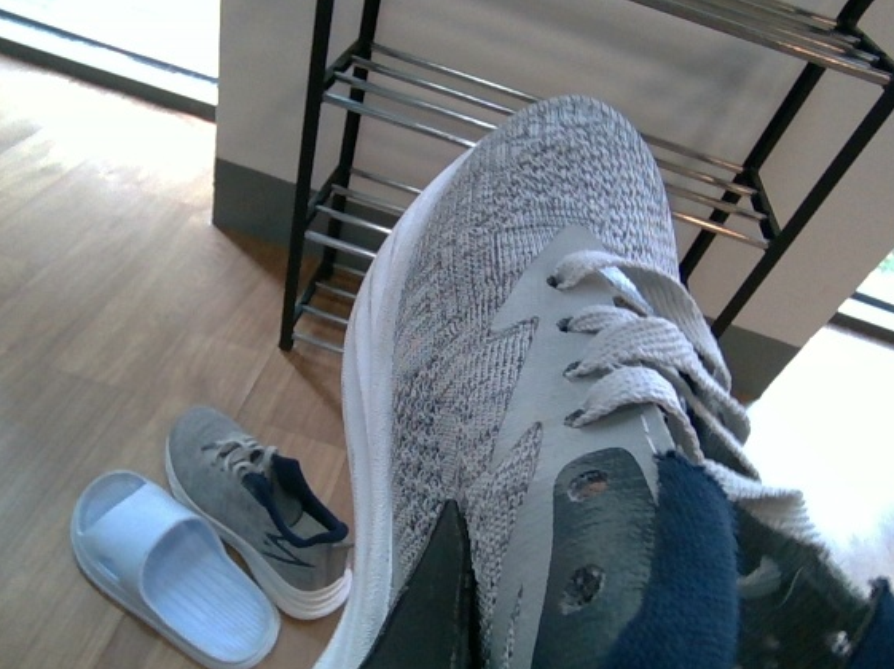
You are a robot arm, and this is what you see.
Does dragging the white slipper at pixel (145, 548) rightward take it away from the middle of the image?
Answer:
no
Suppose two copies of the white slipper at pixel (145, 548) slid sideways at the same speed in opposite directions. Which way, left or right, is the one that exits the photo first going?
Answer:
left
